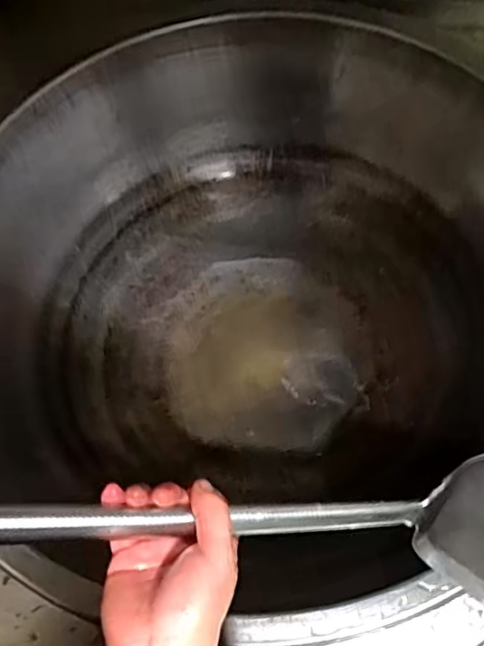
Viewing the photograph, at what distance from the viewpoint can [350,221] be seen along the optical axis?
0.872 metres

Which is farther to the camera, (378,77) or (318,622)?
(378,77)

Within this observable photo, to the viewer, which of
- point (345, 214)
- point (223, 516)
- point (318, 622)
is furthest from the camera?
point (345, 214)

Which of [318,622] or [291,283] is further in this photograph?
[291,283]

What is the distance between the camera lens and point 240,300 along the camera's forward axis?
894mm

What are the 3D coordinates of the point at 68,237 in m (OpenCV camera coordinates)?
(-0.220, -0.096, 0.849)

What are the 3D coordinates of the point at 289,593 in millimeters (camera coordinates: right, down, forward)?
(49, 280, 571)

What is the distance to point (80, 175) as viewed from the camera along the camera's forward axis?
86.9cm

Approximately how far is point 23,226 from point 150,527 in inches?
22.32

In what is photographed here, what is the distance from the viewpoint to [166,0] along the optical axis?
39.02 inches

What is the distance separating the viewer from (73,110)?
2.750 ft

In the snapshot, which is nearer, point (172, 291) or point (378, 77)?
point (378, 77)

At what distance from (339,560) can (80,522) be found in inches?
13.67

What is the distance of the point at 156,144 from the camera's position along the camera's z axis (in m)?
0.878

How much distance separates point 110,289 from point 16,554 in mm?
416

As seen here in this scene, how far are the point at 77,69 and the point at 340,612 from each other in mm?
679

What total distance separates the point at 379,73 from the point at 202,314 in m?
0.367

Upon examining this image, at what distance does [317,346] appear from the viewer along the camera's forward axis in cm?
84.9

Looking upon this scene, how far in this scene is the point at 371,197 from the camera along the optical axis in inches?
33.92

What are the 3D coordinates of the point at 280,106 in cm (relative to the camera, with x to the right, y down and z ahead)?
(5.5, -25.9, 86.2)

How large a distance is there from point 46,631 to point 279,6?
762mm

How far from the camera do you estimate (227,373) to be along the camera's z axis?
836mm

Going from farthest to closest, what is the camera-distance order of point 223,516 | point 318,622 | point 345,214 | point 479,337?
point 345,214, point 479,337, point 318,622, point 223,516
